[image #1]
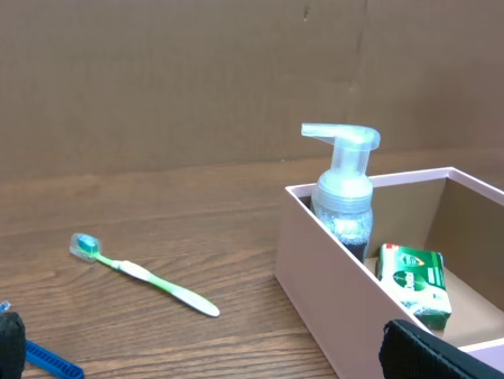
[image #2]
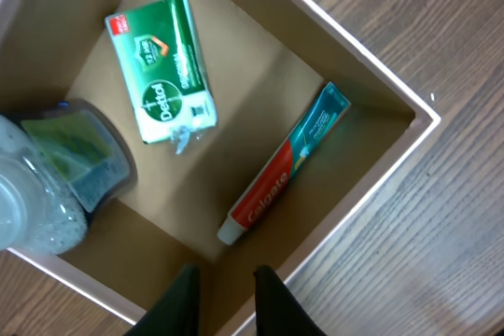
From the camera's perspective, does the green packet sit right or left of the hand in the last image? left
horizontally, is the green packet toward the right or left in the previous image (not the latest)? right
